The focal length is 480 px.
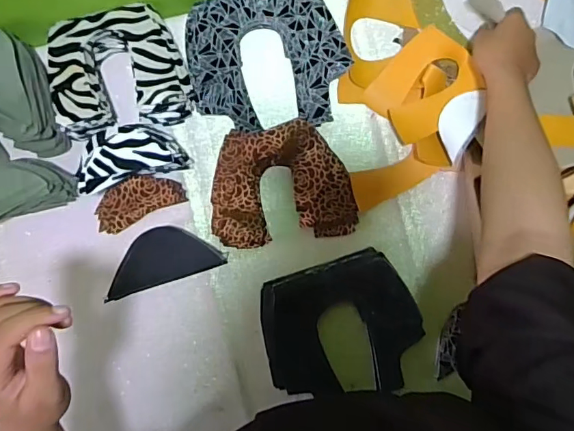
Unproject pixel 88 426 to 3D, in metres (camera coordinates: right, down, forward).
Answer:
(-0.255, 0.272, 0.634)

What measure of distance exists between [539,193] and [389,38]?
1.029 ft

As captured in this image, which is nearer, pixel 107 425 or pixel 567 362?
pixel 567 362

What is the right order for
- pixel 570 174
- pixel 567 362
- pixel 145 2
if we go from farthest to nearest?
1. pixel 145 2
2. pixel 570 174
3. pixel 567 362

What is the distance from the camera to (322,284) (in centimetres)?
59.2

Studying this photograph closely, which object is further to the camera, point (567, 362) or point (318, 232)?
point (318, 232)

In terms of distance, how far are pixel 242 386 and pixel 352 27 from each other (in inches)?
19.20

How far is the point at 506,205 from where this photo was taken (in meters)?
0.420

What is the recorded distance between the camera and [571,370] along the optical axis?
1.002 feet

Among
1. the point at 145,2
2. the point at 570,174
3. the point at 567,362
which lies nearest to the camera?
the point at 567,362

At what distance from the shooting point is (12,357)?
1.034 ft

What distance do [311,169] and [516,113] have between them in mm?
238

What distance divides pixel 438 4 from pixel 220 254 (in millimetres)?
423

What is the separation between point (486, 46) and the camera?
0.535 metres

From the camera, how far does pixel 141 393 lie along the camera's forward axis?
0.631 m

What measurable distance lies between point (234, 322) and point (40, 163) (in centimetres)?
31.2

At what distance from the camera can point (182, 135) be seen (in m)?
0.634

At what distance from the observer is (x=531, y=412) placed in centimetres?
28.9

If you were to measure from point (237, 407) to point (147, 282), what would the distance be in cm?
19.8

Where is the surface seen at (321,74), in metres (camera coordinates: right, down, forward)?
(0.043, -0.175, 0.598)

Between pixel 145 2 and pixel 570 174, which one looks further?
pixel 145 2

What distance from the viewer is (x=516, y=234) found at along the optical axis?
1.307ft

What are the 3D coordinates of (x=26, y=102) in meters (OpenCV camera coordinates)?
(-0.304, -0.132, 0.580)
